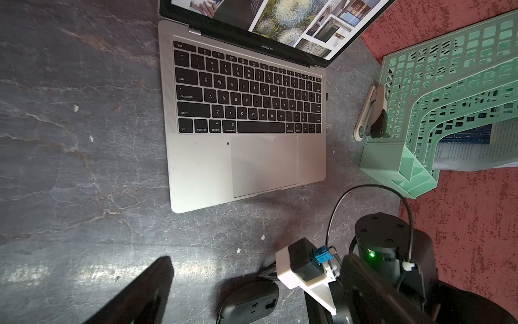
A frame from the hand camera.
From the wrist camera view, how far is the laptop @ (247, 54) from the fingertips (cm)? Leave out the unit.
26.4
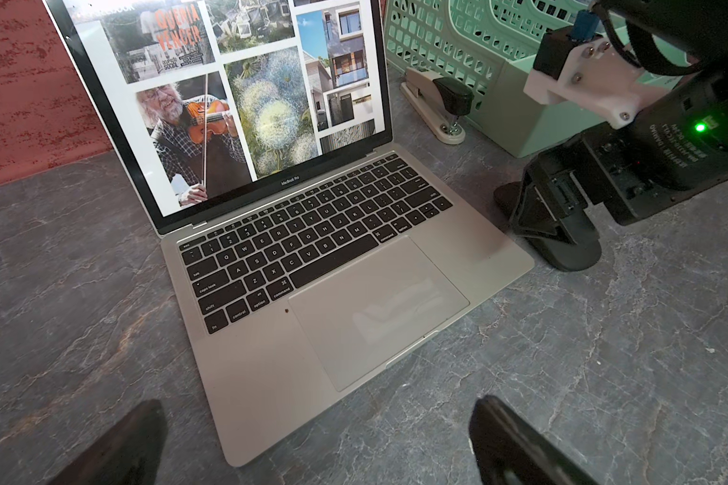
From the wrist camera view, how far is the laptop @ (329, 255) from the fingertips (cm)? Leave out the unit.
22.1
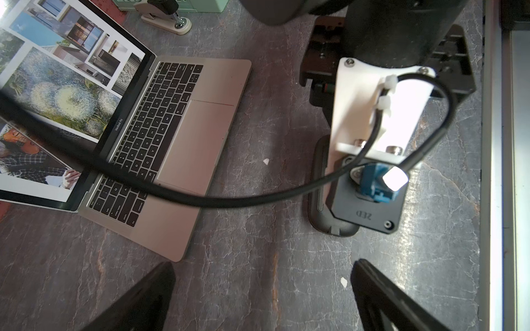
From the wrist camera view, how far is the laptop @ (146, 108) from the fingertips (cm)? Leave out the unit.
35.5
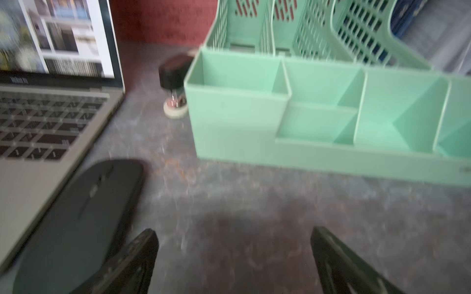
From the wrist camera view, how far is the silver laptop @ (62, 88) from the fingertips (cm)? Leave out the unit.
31.7
